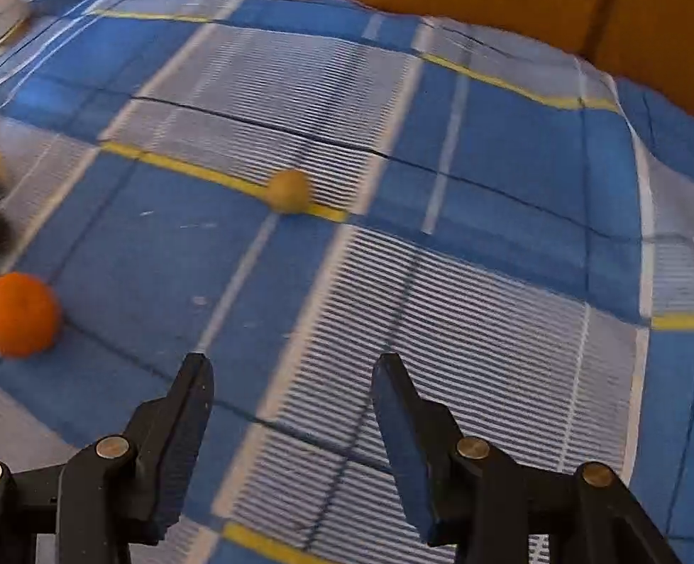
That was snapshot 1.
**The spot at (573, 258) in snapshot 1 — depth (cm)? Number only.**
21.7

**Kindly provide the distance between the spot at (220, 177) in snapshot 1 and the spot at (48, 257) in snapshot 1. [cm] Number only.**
11.0

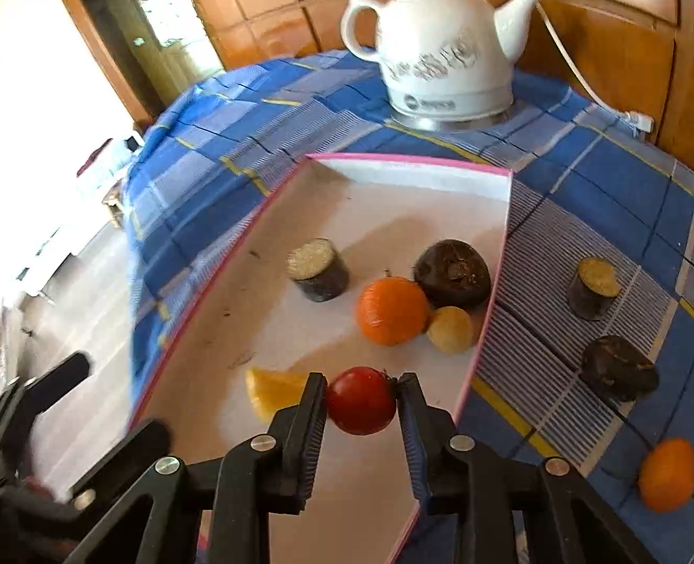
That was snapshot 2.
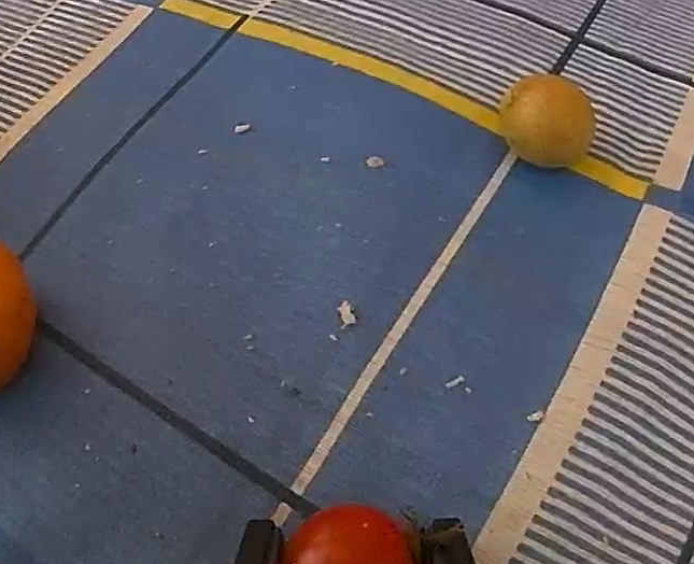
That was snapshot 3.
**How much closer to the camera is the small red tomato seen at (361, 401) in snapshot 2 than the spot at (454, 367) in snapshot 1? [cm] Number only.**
8.6

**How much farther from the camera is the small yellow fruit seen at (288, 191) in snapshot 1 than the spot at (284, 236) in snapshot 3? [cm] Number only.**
5.3

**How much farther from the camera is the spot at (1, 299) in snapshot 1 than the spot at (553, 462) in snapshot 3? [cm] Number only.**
2.6

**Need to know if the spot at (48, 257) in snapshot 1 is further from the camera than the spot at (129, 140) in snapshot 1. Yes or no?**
no

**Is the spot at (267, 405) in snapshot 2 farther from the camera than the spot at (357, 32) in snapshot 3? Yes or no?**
no

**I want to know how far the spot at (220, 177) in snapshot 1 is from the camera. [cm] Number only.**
23.2

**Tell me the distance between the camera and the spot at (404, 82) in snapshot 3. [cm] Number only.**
18.0

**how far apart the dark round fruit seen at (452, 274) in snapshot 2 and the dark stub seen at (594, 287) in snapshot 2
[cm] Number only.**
8.9

